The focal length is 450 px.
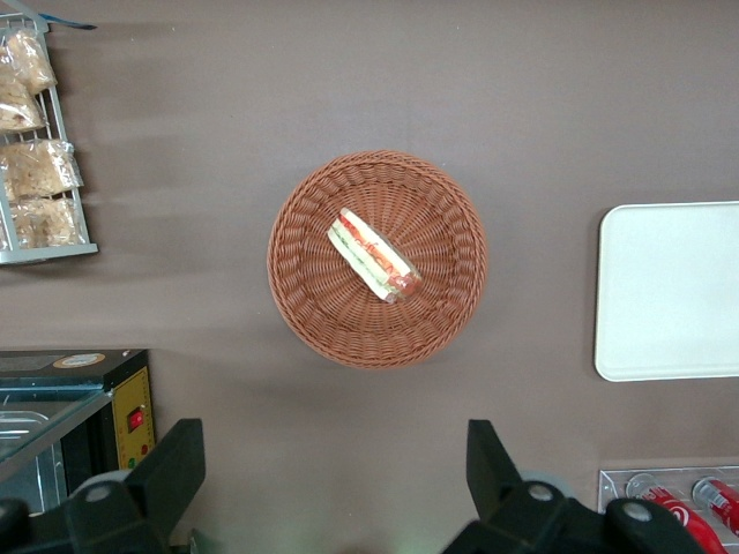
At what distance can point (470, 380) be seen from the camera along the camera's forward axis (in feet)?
2.176

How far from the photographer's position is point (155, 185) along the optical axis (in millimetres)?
612

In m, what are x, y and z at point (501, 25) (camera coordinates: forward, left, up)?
(0.592, -0.172, 0.342)

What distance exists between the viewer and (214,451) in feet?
2.193

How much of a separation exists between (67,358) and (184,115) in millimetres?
365

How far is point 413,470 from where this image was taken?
26.74 inches

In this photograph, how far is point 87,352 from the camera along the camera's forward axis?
626 mm

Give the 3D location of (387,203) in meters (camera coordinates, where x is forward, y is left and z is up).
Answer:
(0.608, -0.020, 0.108)

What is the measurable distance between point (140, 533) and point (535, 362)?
2.136 ft

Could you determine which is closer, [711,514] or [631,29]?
[631,29]

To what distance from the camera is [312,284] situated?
24.34 inches

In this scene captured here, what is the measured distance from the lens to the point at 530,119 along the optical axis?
2.000 ft

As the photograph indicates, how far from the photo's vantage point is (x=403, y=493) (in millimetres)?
685

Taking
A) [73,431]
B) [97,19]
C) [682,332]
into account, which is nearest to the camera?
[73,431]

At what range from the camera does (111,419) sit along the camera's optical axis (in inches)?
22.10

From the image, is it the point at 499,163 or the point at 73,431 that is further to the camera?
the point at 499,163

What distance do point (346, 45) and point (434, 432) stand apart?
0.560 meters

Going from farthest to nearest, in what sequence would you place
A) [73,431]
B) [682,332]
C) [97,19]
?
[682,332] → [97,19] → [73,431]

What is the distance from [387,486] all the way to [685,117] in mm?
681

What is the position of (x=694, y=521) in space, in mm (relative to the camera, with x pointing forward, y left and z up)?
(628, -452, -335)

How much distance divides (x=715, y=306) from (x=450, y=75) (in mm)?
509

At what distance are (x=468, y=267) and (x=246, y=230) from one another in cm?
30.8
